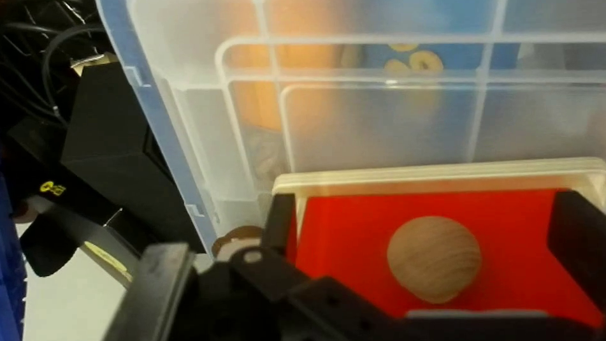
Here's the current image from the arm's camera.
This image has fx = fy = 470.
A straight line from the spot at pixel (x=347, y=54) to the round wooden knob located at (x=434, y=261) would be 9 cm long.
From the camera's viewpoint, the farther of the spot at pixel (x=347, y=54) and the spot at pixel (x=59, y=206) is the spot at pixel (x=59, y=206).
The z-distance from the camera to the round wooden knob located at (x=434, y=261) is 19 cm.
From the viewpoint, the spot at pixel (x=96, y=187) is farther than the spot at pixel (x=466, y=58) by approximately 18 cm.
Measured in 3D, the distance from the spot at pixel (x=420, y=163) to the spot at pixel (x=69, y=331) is 100 cm.
